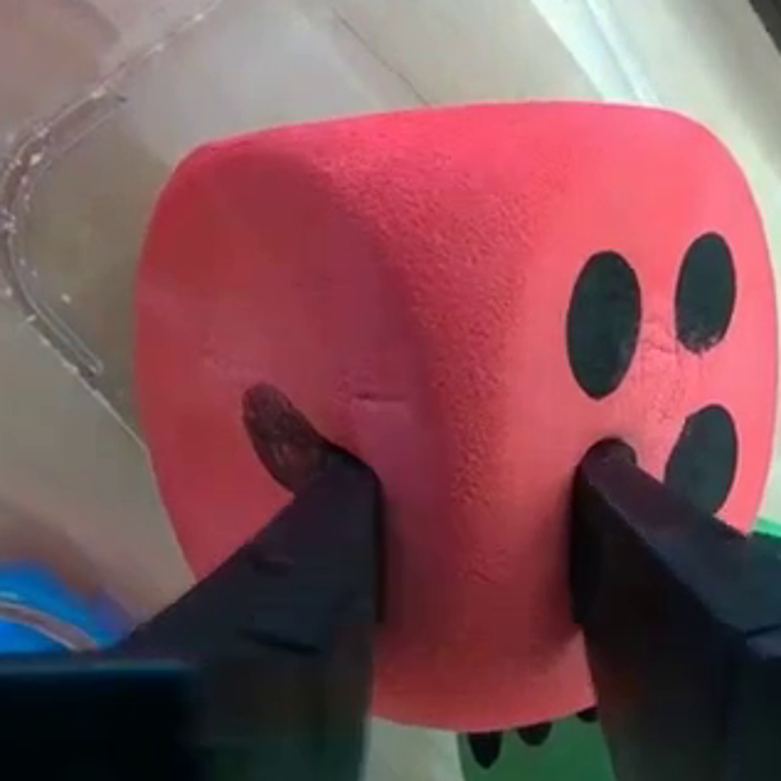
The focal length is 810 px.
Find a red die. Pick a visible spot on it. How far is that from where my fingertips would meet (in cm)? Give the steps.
Where the fingertips would meet: pixel (486, 493), depth ≈ 10.9 cm
Red die: pixel (469, 279), depth ≈ 8.7 cm
Ahead = object depth - fingertip depth = 8.7 - 10.9 = -2.2 cm
Right of the fingertips ≈ -0.4 cm
Down from the fingertips ≈ -2.7 cm
Distance = √(ahead² + right² + down²) = √((-2.2)² + (-0.4)² + (-2.7)²) = 3.5 cm
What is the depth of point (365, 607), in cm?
8.2
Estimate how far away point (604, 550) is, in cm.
9.2
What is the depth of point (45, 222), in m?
0.157
